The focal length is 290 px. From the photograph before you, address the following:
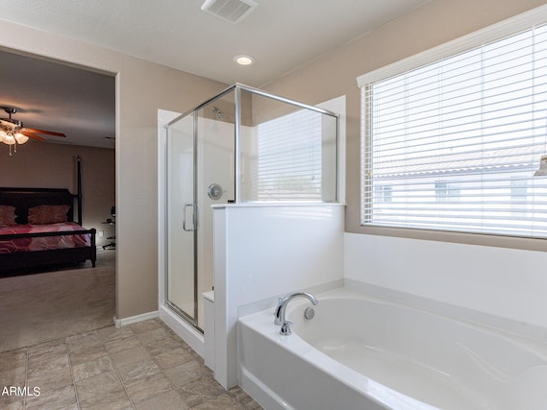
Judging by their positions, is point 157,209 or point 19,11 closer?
point 19,11

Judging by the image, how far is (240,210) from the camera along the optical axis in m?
1.84

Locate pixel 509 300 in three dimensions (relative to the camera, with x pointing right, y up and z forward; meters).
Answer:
(1.28, -0.52, 1.58)

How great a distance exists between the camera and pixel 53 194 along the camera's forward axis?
20.7 feet

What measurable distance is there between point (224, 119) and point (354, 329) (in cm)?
179

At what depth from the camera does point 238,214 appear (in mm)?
1832

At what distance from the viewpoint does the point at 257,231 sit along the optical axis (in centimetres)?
191

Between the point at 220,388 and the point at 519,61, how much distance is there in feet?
8.28

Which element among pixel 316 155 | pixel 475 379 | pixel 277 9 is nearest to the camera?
pixel 475 379

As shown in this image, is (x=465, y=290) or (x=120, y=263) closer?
(x=465, y=290)

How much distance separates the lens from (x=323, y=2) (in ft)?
6.36

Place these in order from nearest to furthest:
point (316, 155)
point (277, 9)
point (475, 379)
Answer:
point (475, 379) < point (277, 9) < point (316, 155)

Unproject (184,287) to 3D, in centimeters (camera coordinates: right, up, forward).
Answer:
(-82, -76, 271)

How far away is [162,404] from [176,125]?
7.29 feet

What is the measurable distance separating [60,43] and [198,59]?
41.8 inches

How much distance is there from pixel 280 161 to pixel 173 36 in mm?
1294

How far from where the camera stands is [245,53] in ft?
8.58

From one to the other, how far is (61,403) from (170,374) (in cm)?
58

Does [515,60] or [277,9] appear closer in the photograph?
[515,60]

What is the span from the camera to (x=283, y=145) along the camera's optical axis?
2.49 meters

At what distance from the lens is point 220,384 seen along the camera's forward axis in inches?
72.1

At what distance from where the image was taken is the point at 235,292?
5.96 ft

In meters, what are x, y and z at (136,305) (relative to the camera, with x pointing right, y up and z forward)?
(-1.27, -0.94, 2.76)
